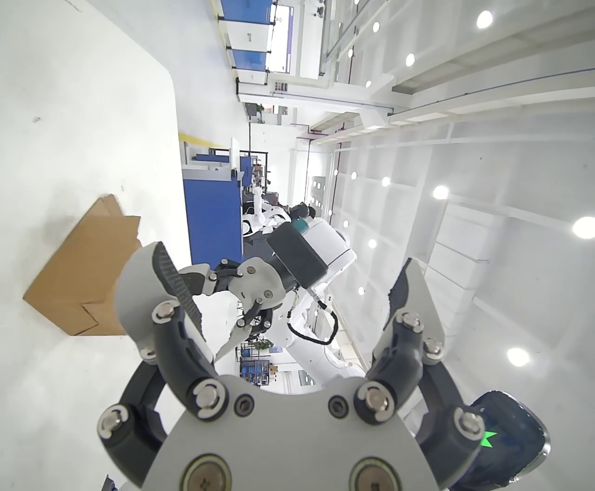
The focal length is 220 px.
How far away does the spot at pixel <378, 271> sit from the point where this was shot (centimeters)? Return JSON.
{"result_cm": 534.8}

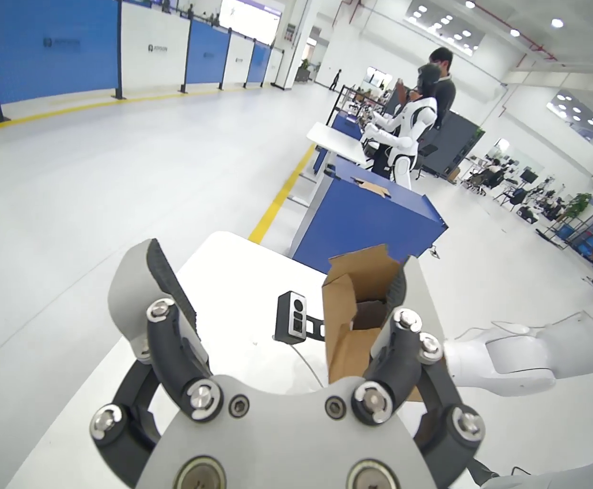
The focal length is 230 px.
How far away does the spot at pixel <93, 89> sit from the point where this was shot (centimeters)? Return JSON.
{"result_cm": 246.3}

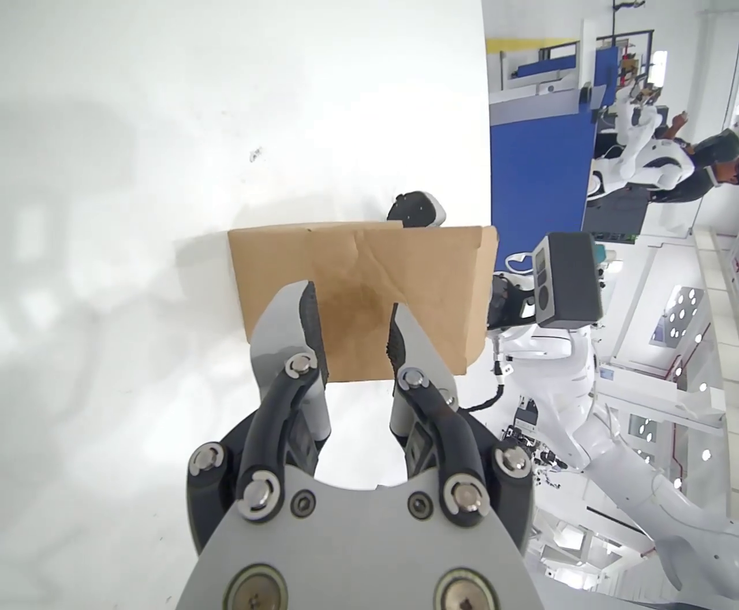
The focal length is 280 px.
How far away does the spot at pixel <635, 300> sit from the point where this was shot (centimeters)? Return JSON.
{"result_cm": 525.9}

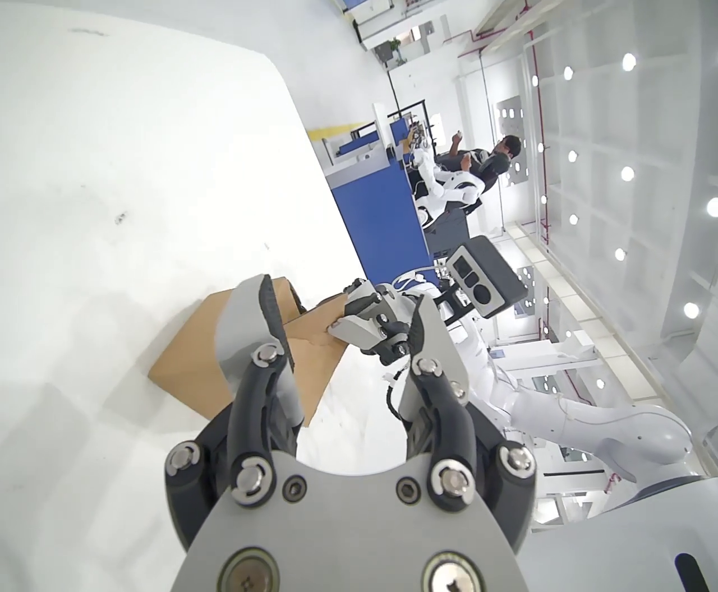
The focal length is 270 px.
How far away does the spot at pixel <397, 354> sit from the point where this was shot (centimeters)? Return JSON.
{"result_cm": 24.1}

